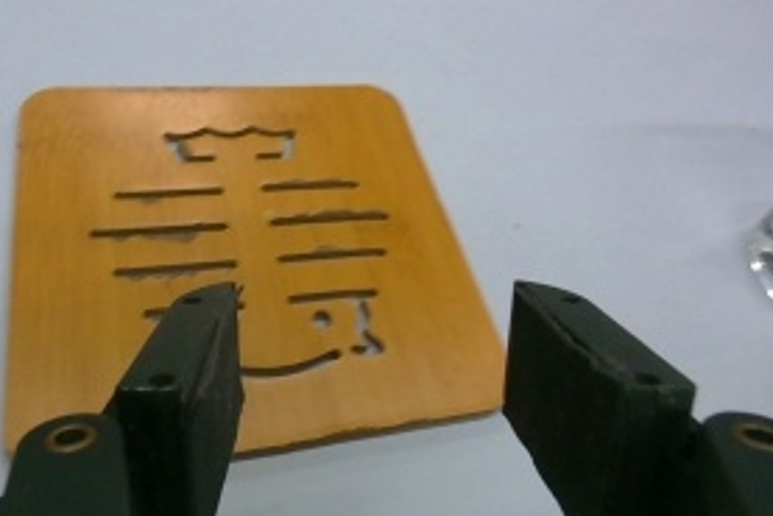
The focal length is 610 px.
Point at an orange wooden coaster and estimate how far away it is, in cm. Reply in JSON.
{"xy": [193, 188], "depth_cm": 20.4}
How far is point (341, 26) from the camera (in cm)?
27.8
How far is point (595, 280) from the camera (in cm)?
21.6
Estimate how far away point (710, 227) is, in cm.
24.5
